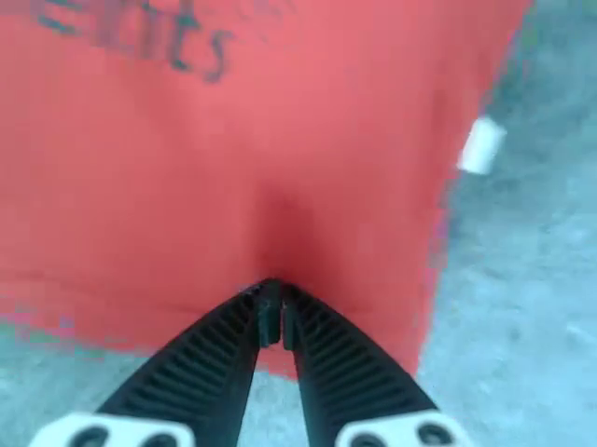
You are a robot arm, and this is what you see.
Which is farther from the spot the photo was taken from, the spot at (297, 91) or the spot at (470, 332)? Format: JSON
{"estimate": "spot at (470, 332)"}

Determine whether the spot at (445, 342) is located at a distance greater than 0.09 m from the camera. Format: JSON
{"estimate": true}

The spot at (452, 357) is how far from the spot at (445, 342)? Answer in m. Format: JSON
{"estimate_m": 0.009}

